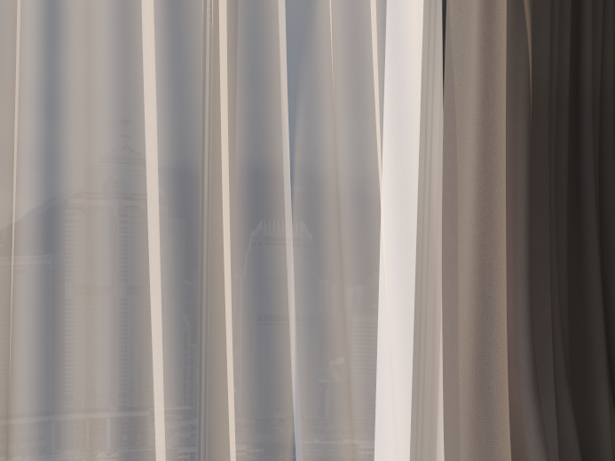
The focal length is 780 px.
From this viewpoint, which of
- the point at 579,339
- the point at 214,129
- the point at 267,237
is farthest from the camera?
the point at 579,339

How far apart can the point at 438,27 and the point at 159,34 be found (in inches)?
35.4

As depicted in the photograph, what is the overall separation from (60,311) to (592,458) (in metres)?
1.90

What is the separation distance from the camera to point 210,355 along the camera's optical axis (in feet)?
5.60

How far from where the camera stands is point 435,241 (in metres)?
2.27

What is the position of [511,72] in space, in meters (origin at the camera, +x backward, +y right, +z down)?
(-2.38, 0.63, -0.49)

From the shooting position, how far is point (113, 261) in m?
1.60

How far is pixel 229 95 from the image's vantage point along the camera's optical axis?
1832 millimetres

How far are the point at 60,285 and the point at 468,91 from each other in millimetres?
1315

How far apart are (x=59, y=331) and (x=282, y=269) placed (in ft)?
1.73

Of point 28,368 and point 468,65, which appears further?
point 468,65

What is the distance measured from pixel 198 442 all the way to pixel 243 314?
0.32m

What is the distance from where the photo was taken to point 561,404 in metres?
2.50

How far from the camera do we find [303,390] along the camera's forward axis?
2.00 meters

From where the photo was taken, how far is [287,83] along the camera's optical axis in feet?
6.01

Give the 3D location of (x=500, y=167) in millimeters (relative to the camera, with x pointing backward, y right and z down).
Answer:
(-2329, 581, -192)

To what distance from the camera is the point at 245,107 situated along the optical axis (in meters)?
1.84

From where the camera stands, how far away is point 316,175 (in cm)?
194

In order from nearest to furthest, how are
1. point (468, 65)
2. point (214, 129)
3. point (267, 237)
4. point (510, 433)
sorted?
point (214, 129) → point (267, 237) → point (468, 65) → point (510, 433)

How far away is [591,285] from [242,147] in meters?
1.40

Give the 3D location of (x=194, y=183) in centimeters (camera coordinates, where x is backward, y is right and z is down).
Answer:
(-169, -24, -10)

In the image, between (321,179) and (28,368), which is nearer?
(28,368)

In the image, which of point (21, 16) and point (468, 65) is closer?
point (21, 16)
